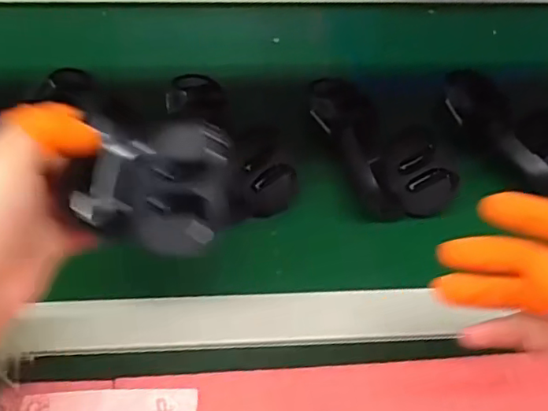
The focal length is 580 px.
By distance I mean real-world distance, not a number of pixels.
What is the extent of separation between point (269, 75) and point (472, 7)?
291 millimetres

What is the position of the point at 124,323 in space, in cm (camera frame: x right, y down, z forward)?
(-10.5, 8.2, 40.8)

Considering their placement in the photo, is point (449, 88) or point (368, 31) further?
point (368, 31)

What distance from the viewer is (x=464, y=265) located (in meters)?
0.307

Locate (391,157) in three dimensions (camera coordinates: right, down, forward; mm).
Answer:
(111, -46, 550)

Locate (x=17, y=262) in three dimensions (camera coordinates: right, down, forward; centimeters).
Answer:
(-12.6, 2.8, 28.5)

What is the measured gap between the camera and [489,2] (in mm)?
735

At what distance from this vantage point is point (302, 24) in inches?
27.32

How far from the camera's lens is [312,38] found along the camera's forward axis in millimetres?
679

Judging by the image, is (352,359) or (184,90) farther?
(184,90)

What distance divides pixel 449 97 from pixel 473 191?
0.340 feet

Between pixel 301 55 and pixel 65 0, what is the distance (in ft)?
0.963

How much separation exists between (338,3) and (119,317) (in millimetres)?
490

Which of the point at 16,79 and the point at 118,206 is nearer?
the point at 118,206

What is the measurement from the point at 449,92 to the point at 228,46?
24.9 centimetres

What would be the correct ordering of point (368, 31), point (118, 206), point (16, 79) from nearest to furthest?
point (118, 206) < point (16, 79) < point (368, 31)

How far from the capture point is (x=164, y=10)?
711 mm

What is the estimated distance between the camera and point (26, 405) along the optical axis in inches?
15.23

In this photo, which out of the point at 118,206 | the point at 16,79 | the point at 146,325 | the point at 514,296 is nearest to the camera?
the point at 514,296

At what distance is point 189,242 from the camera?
0.356 meters

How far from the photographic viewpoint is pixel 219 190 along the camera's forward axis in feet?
1.202

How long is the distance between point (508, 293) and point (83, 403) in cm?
27.8

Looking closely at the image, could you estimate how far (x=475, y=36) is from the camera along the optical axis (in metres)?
0.708
